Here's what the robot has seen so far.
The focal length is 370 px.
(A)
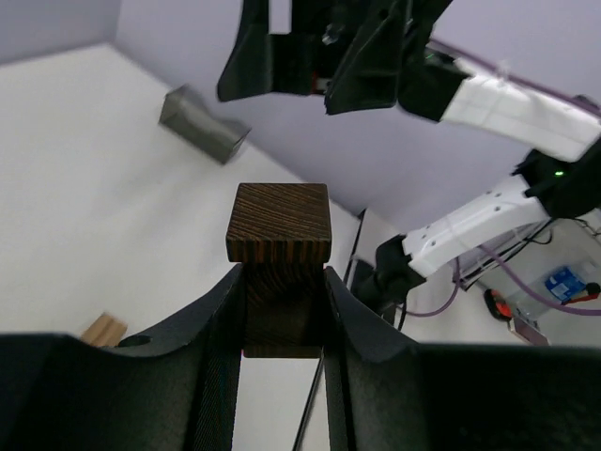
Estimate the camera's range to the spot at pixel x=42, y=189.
50.4 cm
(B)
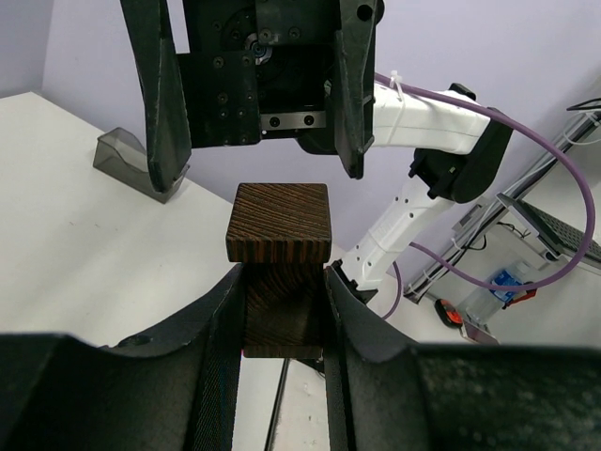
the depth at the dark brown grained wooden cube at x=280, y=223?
10.8 cm
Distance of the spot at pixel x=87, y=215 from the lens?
60.7 cm
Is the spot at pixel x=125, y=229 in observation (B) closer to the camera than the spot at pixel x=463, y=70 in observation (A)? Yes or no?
no
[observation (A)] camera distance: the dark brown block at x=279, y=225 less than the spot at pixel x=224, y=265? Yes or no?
yes
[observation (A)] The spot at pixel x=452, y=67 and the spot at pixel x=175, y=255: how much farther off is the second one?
17.8 cm
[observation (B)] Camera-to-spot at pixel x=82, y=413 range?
3.0 cm
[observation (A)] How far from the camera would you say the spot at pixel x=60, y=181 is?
52.6 cm
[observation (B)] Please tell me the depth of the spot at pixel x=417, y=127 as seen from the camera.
38.3 cm
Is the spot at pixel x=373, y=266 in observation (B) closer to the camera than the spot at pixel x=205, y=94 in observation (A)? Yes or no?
yes
